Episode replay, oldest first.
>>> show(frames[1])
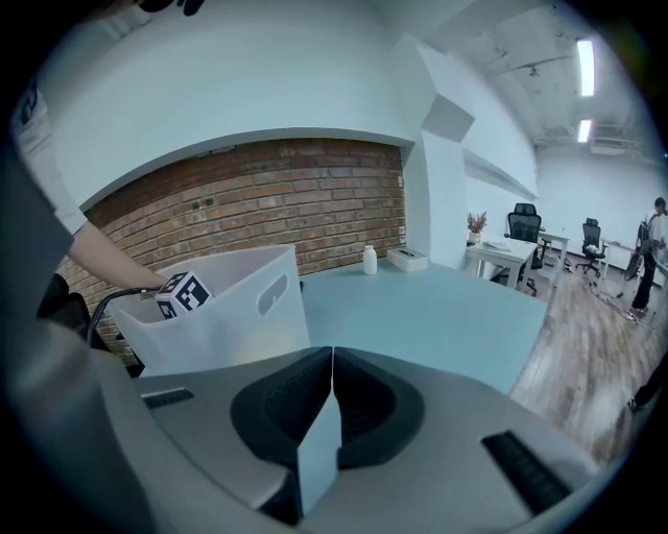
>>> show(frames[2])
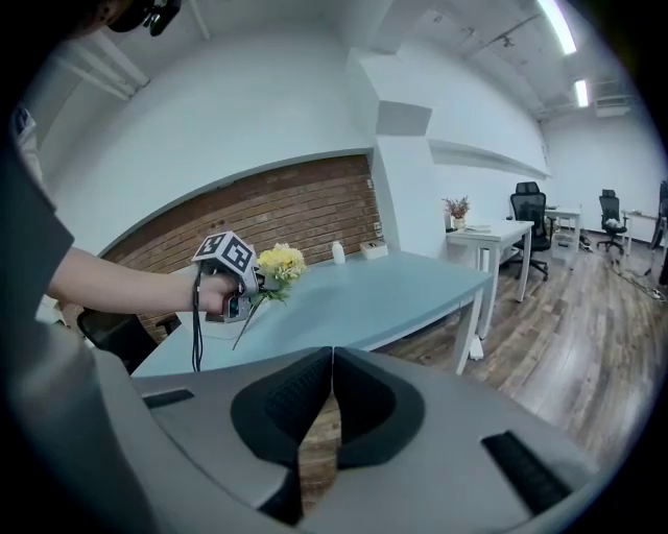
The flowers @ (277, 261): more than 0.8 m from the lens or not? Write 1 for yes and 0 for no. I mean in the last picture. 0
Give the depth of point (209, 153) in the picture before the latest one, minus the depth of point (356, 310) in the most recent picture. 0.092 m
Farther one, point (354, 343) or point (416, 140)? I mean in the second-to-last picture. Point (416, 140)
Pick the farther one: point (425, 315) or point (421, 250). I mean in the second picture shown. Point (421, 250)
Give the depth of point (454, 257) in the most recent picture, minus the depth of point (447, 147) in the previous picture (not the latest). 0.599 m
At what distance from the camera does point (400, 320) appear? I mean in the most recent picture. 0.320 m
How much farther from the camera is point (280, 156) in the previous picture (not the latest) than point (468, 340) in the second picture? 0.164 m
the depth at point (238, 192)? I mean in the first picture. 0.594 m
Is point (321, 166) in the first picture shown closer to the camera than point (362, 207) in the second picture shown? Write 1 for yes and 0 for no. 1
